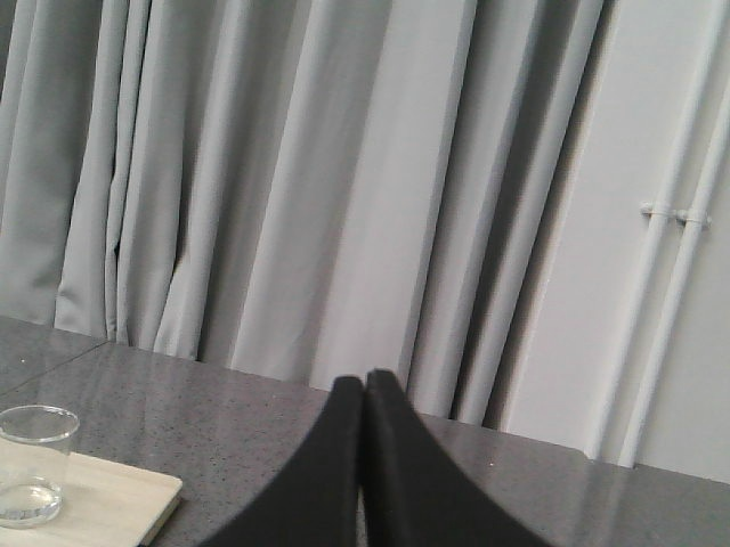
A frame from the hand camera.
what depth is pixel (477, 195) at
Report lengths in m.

0.757 meters.

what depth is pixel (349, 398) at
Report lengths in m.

0.100 meters.

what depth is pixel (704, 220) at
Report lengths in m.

0.723 meters.

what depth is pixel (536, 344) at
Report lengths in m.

0.772 meters.

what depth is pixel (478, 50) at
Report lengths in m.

0.745 meters.

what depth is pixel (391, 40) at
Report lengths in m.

0.768 meters.

